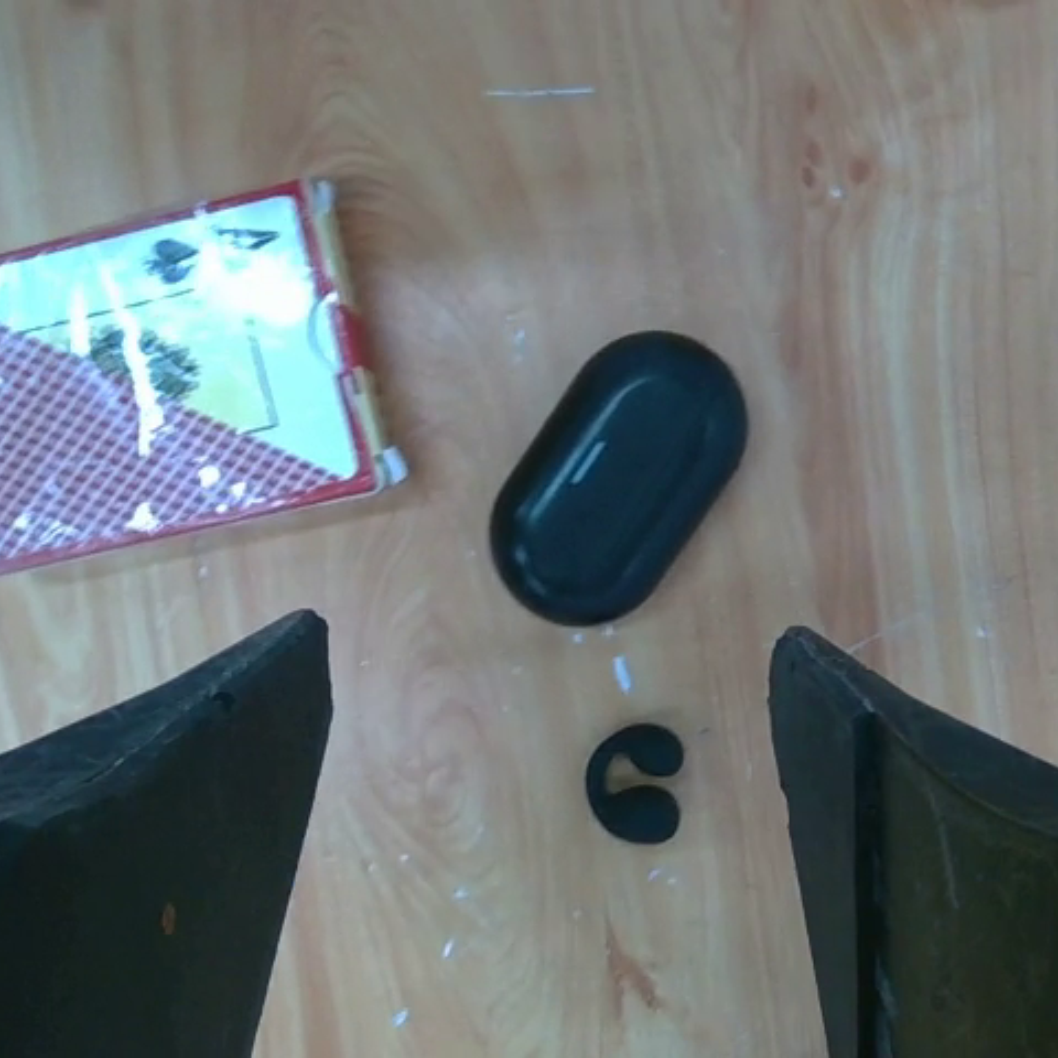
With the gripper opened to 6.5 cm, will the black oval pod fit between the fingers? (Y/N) Y
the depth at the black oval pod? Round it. Around 20 cm.
